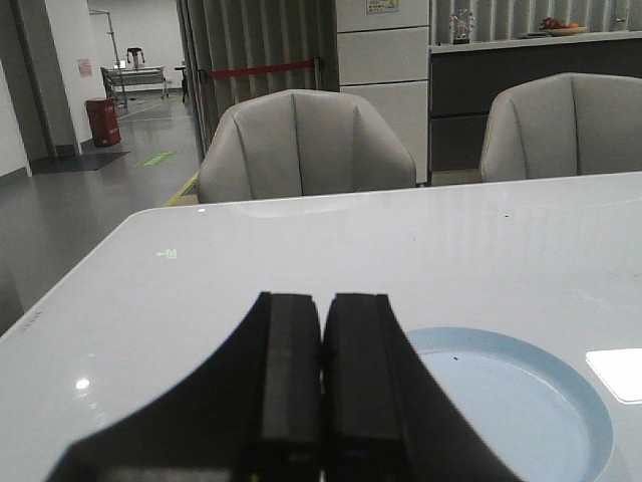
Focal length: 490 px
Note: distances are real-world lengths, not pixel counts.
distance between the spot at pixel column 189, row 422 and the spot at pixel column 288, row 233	0.681 meters
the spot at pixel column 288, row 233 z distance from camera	0.750 meters
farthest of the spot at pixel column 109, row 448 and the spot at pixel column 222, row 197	the spot at pixel column 222, row 197
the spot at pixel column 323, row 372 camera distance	0.091 meters
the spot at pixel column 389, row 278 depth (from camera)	0.581 meters
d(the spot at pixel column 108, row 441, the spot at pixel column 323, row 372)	0.038 meters
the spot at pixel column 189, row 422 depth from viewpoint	0.069 meters
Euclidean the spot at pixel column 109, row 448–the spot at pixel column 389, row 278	0.530 meters
